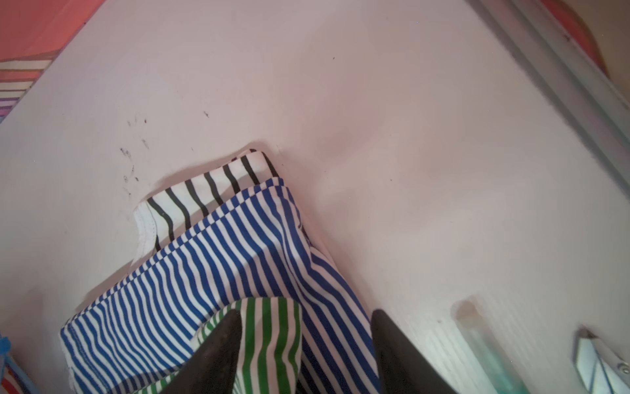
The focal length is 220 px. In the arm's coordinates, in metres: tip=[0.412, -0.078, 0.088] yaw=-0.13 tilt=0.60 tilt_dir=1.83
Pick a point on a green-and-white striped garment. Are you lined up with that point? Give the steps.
Green-and-white striped garment: pixel (270, 353)
Spot straight below the gripper: (327, 284)
Error right in the picture ≈ -0.028 m
Error up in the picture ≈ -0.031 m
Picture right, in the arm's axes = (cos(yaw), sin(yaw)) = (cos(-0.13), sin(-0.13)) = (0.992, -0.130)
Picture up, in the arm's axes = (-sin(yaw), cos(yaw)) = (0.130, 0.992)
Move = error right · picture right + error up · picture up = -0.028 · (0.992, -0.130) + (-0.031) · (0.130, 0.992) = (-0.032, -0.027) m
Goal = tip + move = (0.412, -0.078) + (-0.032, -0.027) = (0.380, -0.105) m
Length of the move = √((-0.032)² + (-0.027)²) = 0.042 m
Lined up (within 0.02 m)? 0.042 ≥ 0.02, so no
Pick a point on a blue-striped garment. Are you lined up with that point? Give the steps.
Blue-striped garment: pixel (246, 253)
Spot straight below the gripper: (327, 284)
Error right in the picture ≈ -0.062 m
Error up in the picture ≈ 0.016 m
Picture right, in the arm's axes = (cos(yaw), sin(yaw)) = (cos(-0.13), sin(-0.13)) = (0.992, -0.130)
Picture up, in the arm's axes = (-sin(yaw), cos(yaw)) = (0.130, 0.992)
Move = error right · picture right + error up · picture up = -0.062 · (0.992, -0.130) + 0.016 · (0.130, 0.992) = (-0.059, 0.024) m
Goal = tip + move = (0.412, -0.078) + (-0.059, 0.024) = (0.353, -0.054) m
Length of the move = √((-0.059)² + 0.024²) = 0.064 m
Lined up (within 0.02 m)? 0.064 ≥ 0.02, so no
